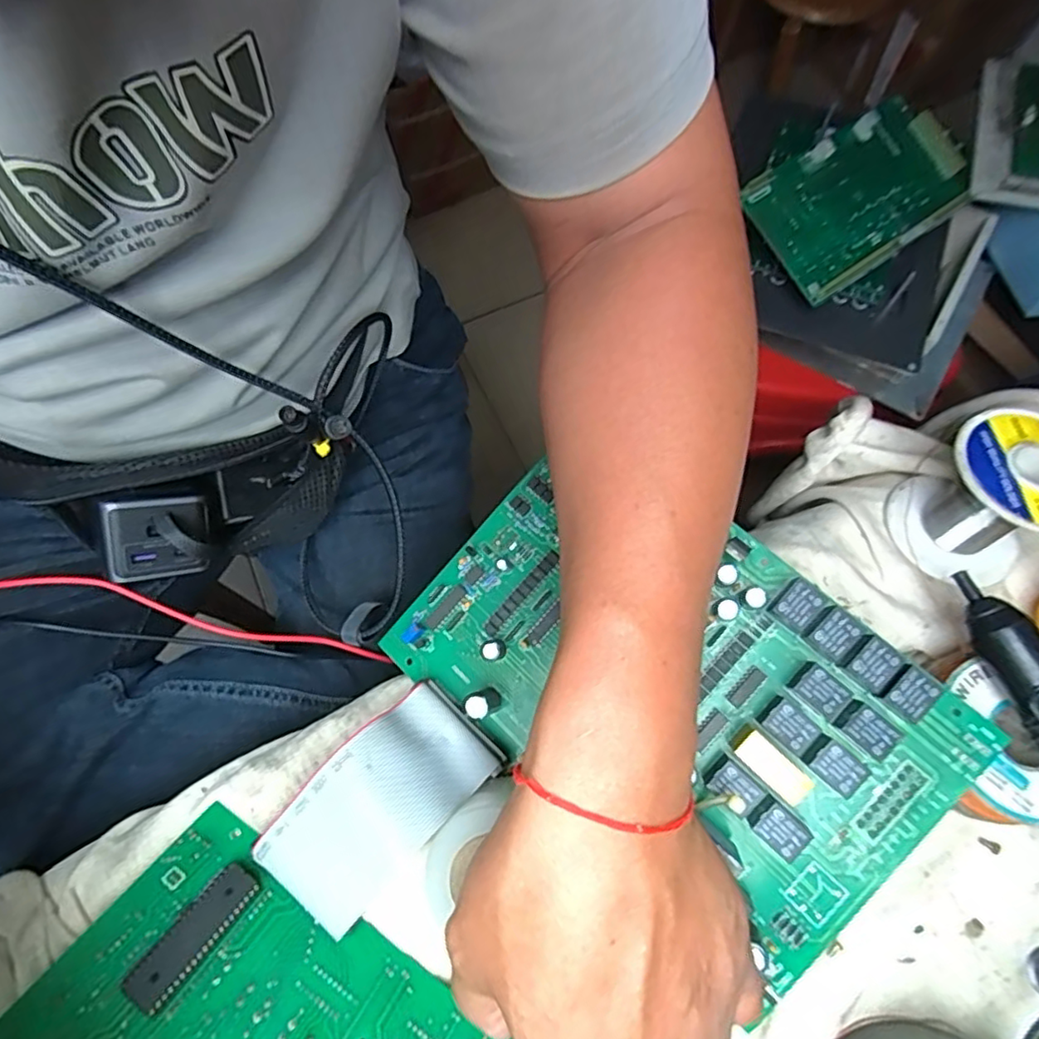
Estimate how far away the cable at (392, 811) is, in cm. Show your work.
Edge pixels: (461, 714), (290, 895)
Actual size: about 10.5 cm
Size in the image = sqrt((461 - 290)^2 + (895 - 714)^2) = 249 px
Focal length: about 610 px
Distance = focal length * actual size / size in the image = 610 * 10.5 / 249 = 25.7 cm
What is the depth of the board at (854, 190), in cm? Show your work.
Edge pixels: (770, 249), (945, 128)
Actual size: about 18.8 cm
Size in the image = sqrt((945 - 770)^2 + (249 - 128)^2) = 213 px
Distance = focal length * actual size / size in the image = 610 * 18.8 / 213 = 53.8 cm
